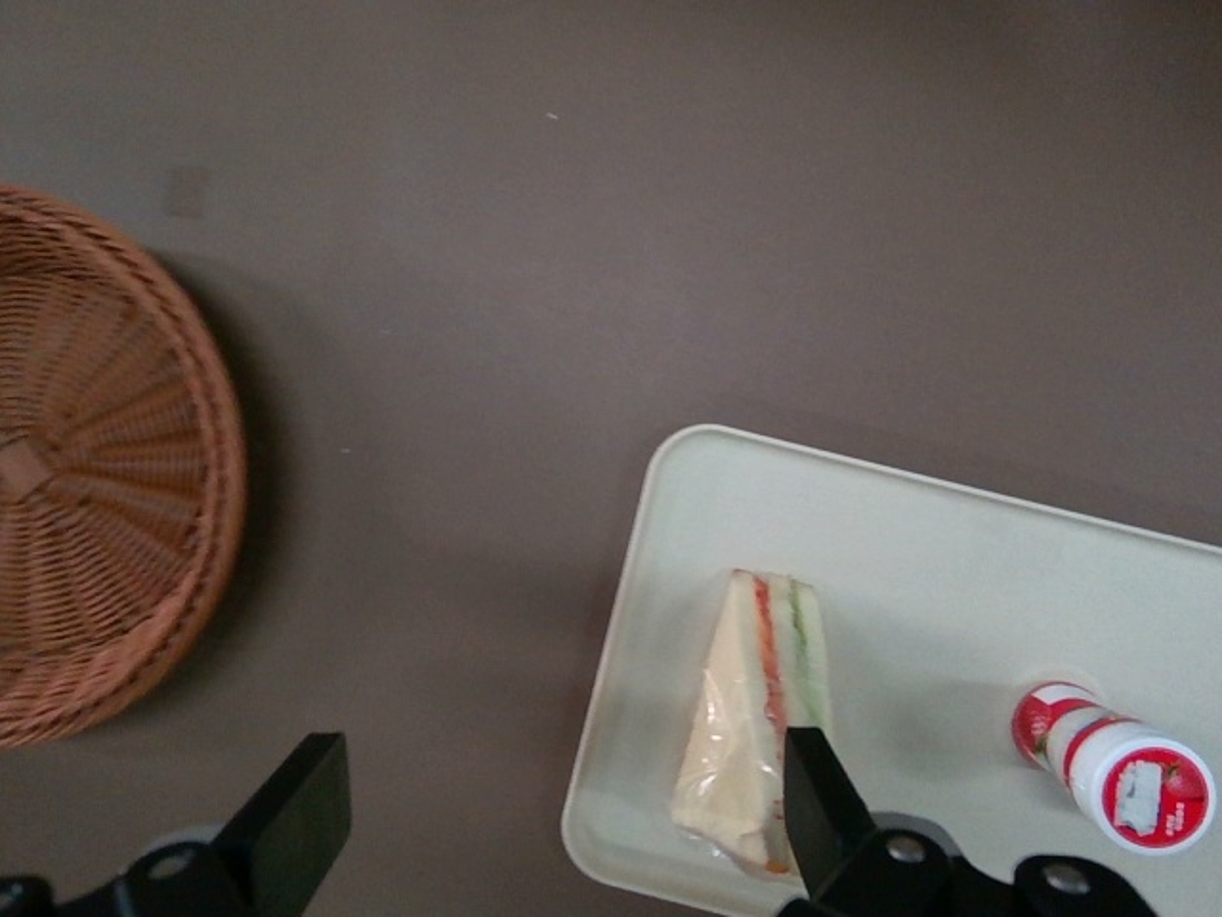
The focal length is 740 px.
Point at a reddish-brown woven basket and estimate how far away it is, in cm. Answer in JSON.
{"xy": [96, 497], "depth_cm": 41.7}
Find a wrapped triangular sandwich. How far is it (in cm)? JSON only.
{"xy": [755, 715], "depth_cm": 36.5}
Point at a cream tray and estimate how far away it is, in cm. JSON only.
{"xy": [915, 575], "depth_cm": 40.8}
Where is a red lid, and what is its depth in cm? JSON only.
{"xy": [1117, 767], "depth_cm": 32.6}
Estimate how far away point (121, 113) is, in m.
0.423
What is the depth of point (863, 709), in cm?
41.2
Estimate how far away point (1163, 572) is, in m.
0.400
